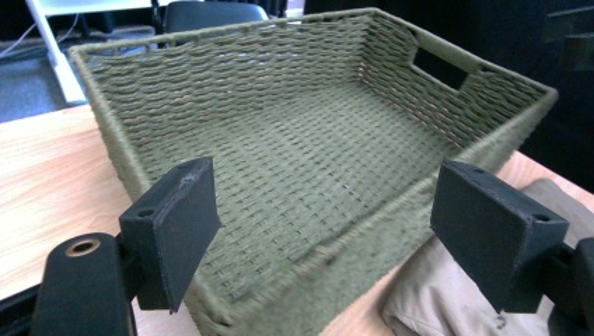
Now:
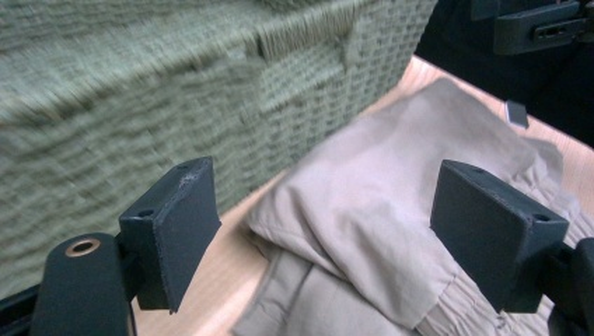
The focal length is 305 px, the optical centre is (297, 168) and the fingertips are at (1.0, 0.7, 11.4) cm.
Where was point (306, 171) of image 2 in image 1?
[441, 272]
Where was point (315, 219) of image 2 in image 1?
[456, 320]
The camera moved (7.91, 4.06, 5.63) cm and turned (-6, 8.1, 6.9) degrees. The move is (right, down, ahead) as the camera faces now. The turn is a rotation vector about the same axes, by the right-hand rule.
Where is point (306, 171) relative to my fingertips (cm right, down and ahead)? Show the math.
Match in image 1: (441, 272)
Lens distortion: small
With the camera's turn undone = (441, 272) rotated by (6, -8.1, -6.9) degrees = (397, 219)
Shift in x = 397 - 306 = 91 px
Pixels from centre = 397 - 297 = 100 px
Depth = (focal length * move right - pixels from centre * move ahead) / shift = (305 * 7.91 - 100 * 5.63) / 91 = (2412.55 - 563) / 91 = 1849.55 / 91 = 20.3 cm
Right of the camera = (x - centre x) * depth / focal length = (306 - 297) * 20.3 / 305 = 0.6 cm
Down from the camera = (y - centre y) * depth / focal length = (171 - 168) * 20.3 / 305 = 0.2 cm
Offset = (right, down, depth) - fingertips = (0.6, 0.2, 20.3) - (1.0, 0.7, 11.4) = (-0.4, -0.5, 8.9) cm
Between the fingers? no
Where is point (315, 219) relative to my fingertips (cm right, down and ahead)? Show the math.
Match in image 1: (456, 320)
Lens distortion: small
With the camera's turn undone = (456, 320) rotated by (6, -8.1, -6.9) degrees = (413, 259)
Shift in x = 413 - 315 = 98 px
Pixels from centre = 413 - 297 = 116 px
Depth = (focal length * move right - pixels from centre * move ahead) / shift = (305 * 7.91 - 116 * 5.63) / 98 = (2412.55 - 653.08) / 98 = 1759.47 / 98 = 18.0 cm
Right of the camera = (x - centre x) * depth / focal length = (315 - 297) * 18.0 / 305 = 1.1 cm
Down from the camera = (y - centre y) * depth / focal length = (219 - 168) * 18.0 / 305 = 3.0 cm
Offset = (right, down, depth) - fingertips = (1.1, 3.0, 18.0) - (1.0, 0.7, 11.4) = (0.1, 2.3, 6.6) cm
Between the fingers? no
